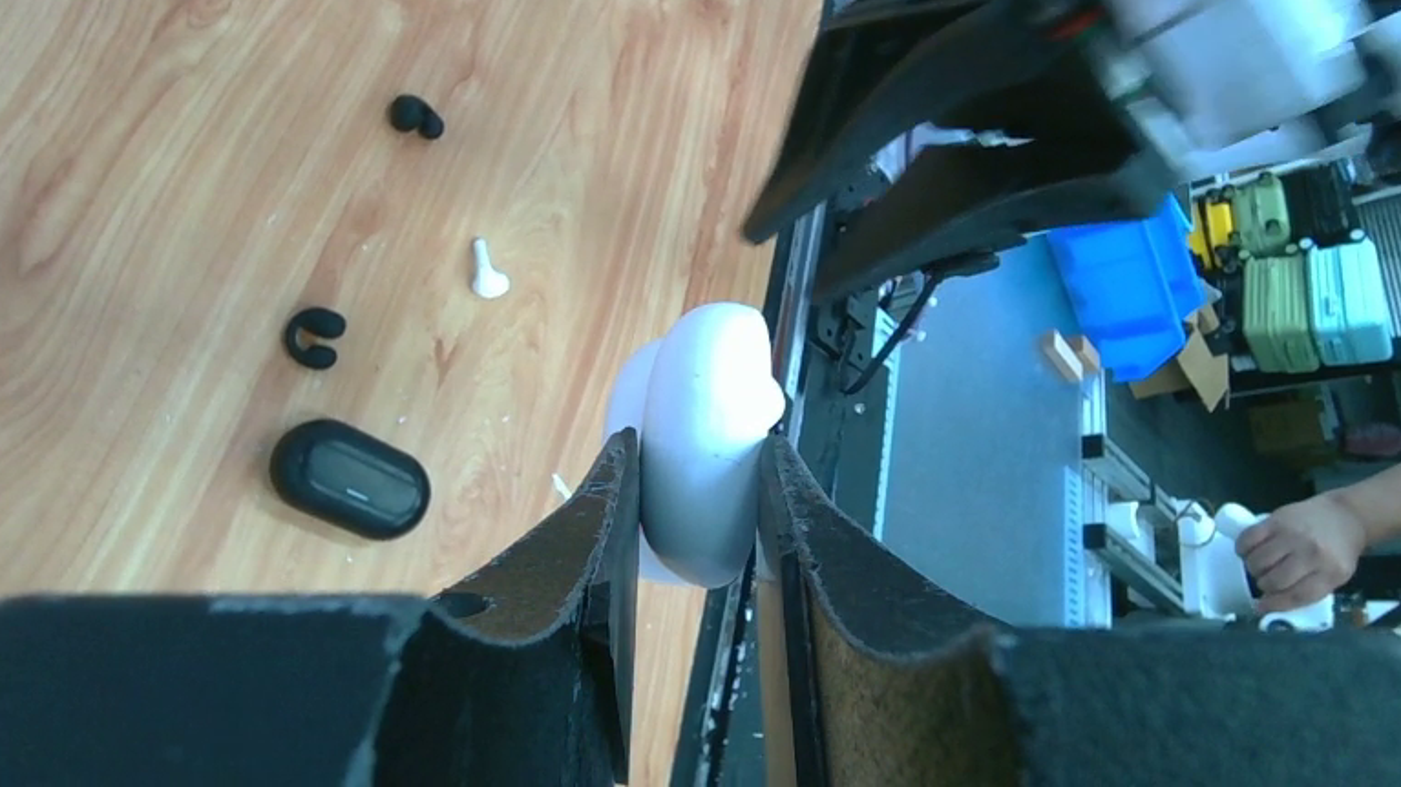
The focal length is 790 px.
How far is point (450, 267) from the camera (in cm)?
39.8
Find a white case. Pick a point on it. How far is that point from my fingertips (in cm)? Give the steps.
Where the fingertips would meet: at (702, 449), depth ≈ 14.9 cm
White case: at (709, 431), depth ≈ 13.2 cm
Ahead = object depth - fingertip depth = 13.2 - 14.9 = -1.7 cm
Right of the fingertips ≈ 0.1 cm
Down from the fingertips ≈ -0.5 cm
Straight-line distance = sqrt(ahead^2 + right^2 + down^2) = sqrt((-1.7)^2 + 0.1^2 + (-0.5)^2) = 1.8 cm
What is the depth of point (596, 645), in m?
0.075
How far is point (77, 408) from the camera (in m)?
0.281
